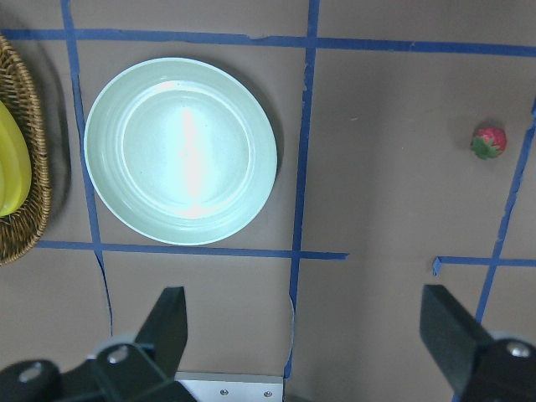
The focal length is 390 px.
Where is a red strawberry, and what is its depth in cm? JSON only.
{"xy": [488, 144], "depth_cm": 39.0}
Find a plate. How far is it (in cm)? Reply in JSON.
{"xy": [181, 155], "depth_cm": 42.0}
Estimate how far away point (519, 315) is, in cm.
49.8
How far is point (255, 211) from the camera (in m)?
0.424
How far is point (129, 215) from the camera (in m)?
0.430
